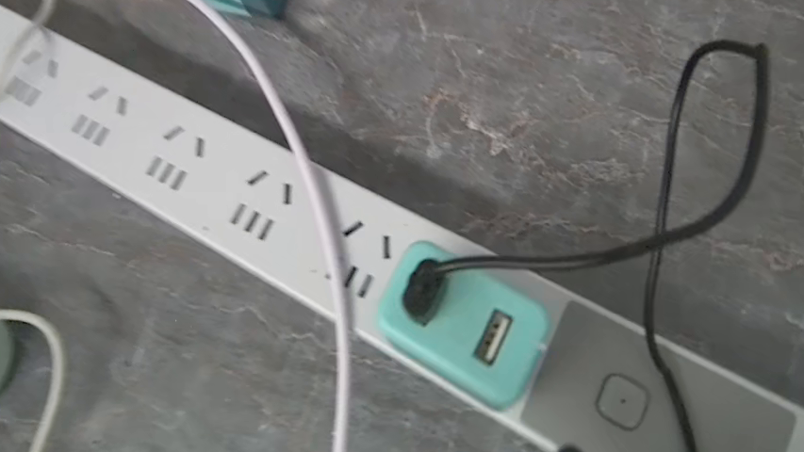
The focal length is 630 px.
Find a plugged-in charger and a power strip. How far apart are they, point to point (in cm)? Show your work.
Plugged-in charger: at (475, 333), depth ~ 17.5 cm
Power strip: at (205, 172), depth ~ 23.2 cm
Offset in the image plane ~ 9.8 cm
Depth offset = 23.2 - 17.5 = 5.7 cm
Straight-line distance = sqrt(offset in the image plane**2 + depth offset**2) = sqrt(9.8**2 + 5.7**2) = 11.3 cm
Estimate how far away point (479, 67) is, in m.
0.252
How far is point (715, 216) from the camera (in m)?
0.208
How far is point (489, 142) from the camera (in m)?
0.240
